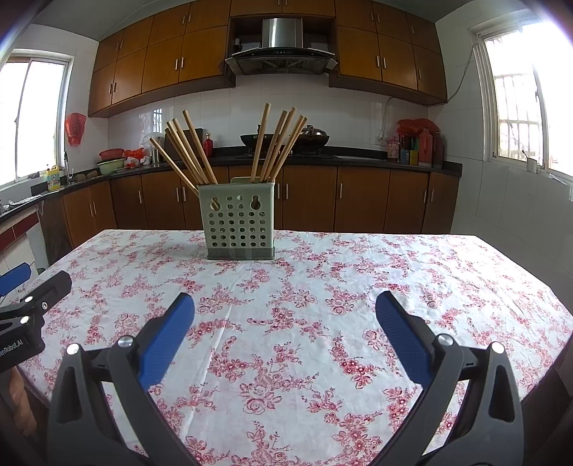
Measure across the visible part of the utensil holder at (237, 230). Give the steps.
Physical span: about 12.8 cm
Opposite edges: (201, 218), (273, 218)
Apparent span = 273 - 201 = 72 px
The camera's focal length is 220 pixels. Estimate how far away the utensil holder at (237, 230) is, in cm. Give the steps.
Distance from the camera = focal length * physical span / apparent span = 220 * 12.8 / 72 = 39.1 cm
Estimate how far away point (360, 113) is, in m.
1.81
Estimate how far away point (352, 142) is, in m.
1.92
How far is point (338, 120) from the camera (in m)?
1.84
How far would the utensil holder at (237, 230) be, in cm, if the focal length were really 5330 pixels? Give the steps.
Distance from the camera = focal length * physical span / apparent span = 5330 * 12.8 / 72 = 947.6 cm
